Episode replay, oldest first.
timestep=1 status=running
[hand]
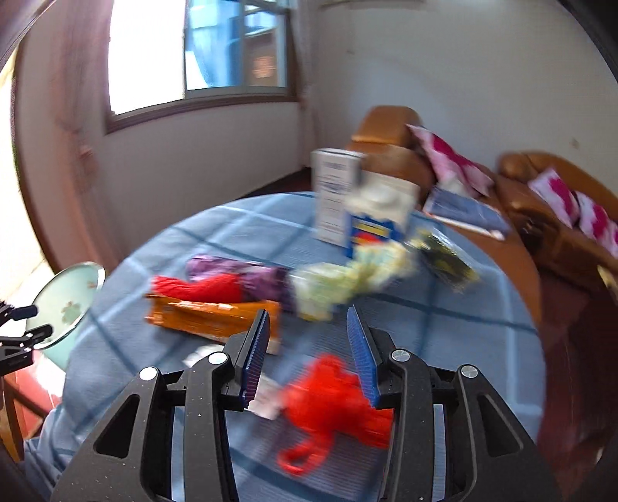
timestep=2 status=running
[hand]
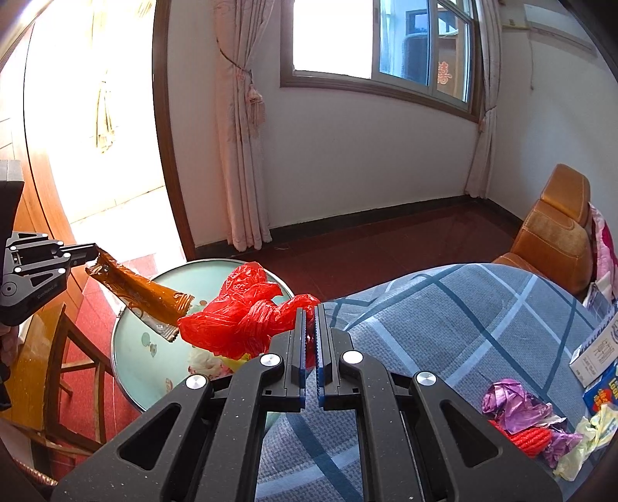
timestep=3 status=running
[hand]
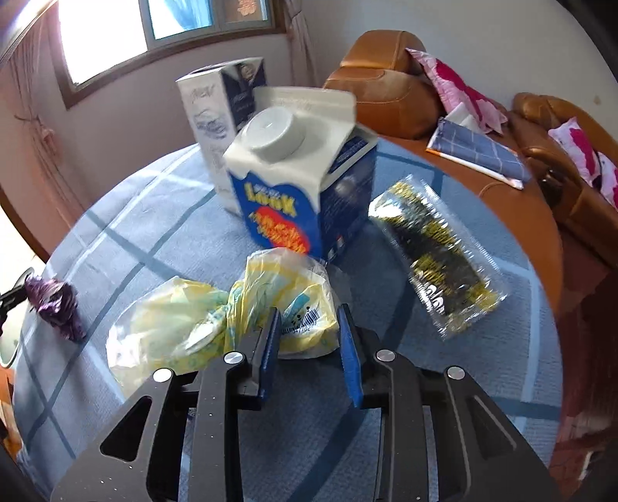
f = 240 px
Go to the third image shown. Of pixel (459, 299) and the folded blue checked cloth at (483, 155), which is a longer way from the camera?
The folded blue checked cloth at (483, 155).
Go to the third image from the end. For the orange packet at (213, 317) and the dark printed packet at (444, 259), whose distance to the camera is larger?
The dark printed packet.
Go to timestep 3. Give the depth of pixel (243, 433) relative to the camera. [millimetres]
Approximately 101 millimetres.
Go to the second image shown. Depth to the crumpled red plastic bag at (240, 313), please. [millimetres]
Approximately 130 millimetres.
